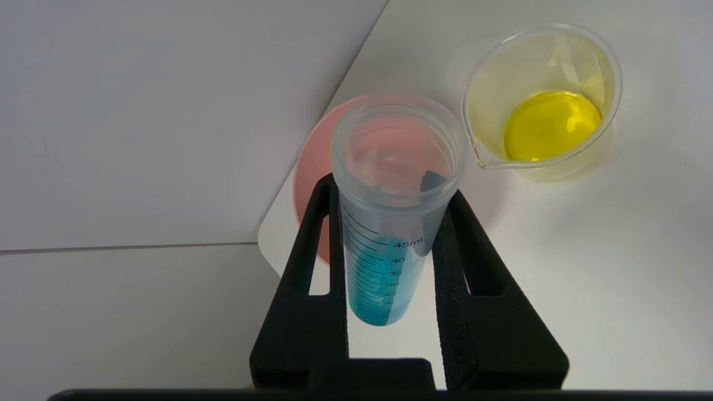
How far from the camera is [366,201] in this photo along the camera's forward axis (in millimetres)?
95

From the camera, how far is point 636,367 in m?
0.252

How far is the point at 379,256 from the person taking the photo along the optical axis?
0.369 ft

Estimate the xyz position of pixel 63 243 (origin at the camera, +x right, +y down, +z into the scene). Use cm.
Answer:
(-23.7, 3.8, 29.2)

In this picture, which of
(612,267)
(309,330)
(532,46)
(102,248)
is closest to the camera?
(309,330)

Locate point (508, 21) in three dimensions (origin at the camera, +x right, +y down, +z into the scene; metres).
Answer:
(0.138, -0.156, 0.315)

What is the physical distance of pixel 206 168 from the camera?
0.349 m

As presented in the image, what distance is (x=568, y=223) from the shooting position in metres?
0.282

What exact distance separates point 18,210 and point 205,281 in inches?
8.93

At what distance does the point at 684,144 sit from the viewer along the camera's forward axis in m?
0.247

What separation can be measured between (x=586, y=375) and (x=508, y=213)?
134mm

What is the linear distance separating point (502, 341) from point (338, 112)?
0.887ft

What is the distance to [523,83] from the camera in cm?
27.2

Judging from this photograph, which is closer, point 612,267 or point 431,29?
point 612,267

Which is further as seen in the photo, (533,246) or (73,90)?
(533,246)

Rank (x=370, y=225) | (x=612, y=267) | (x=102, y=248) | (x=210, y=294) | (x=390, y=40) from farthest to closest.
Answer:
(x=210, y=294)
(x=390, y=40)
(x=102, y=248)
(x=612, y=267)
(x=370, y=225)

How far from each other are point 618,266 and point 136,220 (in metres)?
0.401

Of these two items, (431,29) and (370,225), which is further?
(431,29)

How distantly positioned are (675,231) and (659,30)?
146 millimetres

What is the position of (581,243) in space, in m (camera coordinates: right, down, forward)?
(0.177, 0.035, 0.276)

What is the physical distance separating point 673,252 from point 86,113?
419 mm

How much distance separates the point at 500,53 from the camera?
8.67 inches

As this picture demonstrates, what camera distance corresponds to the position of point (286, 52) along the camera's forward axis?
0.332 metres
